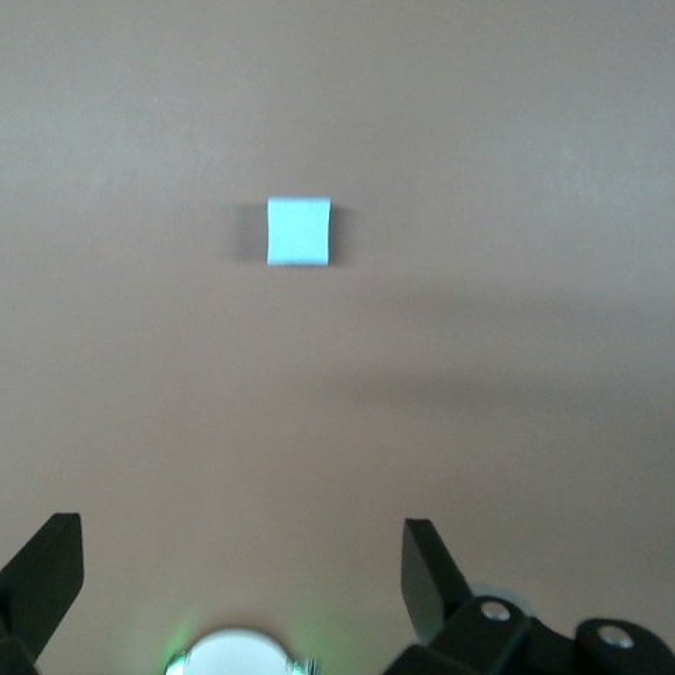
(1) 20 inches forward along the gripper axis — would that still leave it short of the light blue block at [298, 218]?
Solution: no
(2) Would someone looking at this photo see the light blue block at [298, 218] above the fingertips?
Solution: yes
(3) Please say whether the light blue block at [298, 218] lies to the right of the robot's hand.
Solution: yes
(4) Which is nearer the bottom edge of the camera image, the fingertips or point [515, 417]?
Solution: the fingertips
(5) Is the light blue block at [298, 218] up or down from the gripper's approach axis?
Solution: up
